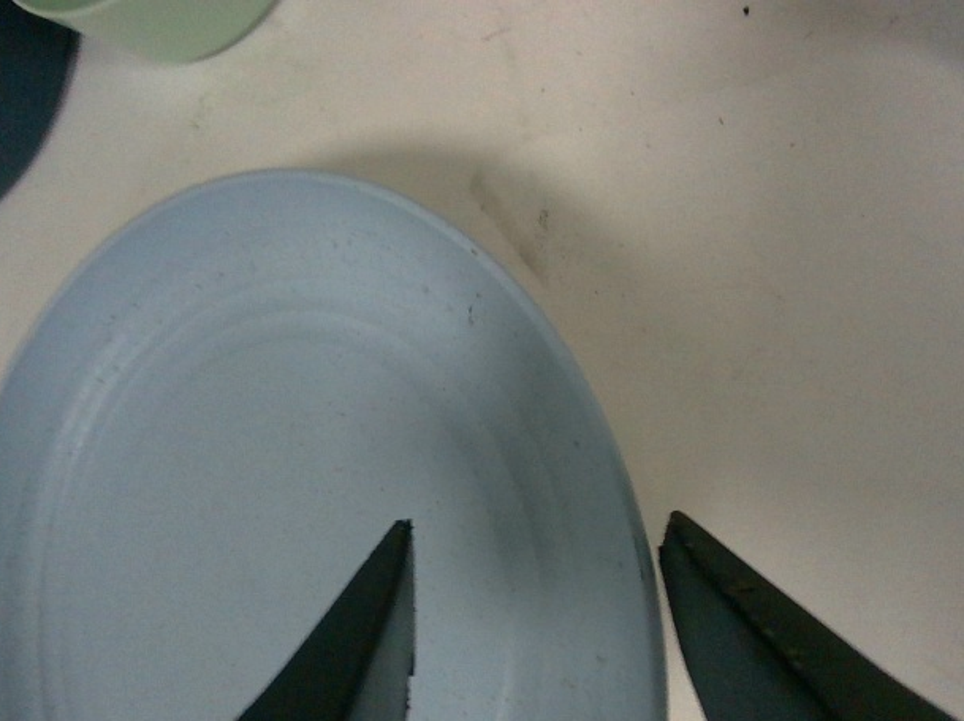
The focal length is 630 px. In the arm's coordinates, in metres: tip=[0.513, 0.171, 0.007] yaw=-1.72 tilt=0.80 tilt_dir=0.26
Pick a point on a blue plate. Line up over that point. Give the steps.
Blue plate: pixel (238, 505)
Where the gripper would land: (565, 524)
Offset right in the image: about -0.105 m
Offset up in the image: about 0.003 m
Image right, in the arm's axes = (cos(yaw), sin(yaw)) = (cos(-1.72), sin(-1.72)) = (-0.149, -0.989)
Image up, in the arm's axes = (-sin(yaw), cos(yaw)) = (0.989, -0.149)
Move = offset right * image right + offset up * image up = -0.105 * (-0.149, -0.989) + 0.003 * (0.989, -0.149) = (0.019, 0.103) m
Goal = tip + move = (0.513, 0.171) + (0.019, 0.103) = (0.532, 0.274) m
Length of the move = sqrt(0.019^2 + 0.103^2) = 0.105 m
Already lined up (within 0.02 m)? 0.105 >= 0.02, so no
